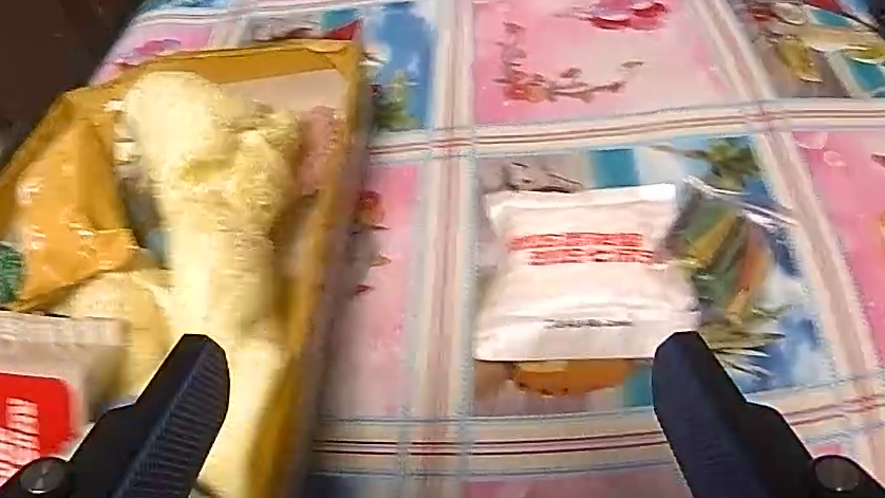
Locate a white packet with one point. <578, 277>
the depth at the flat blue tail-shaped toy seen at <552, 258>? Flat blue tail-shaped toy not found
Point to the table. <578, 44>
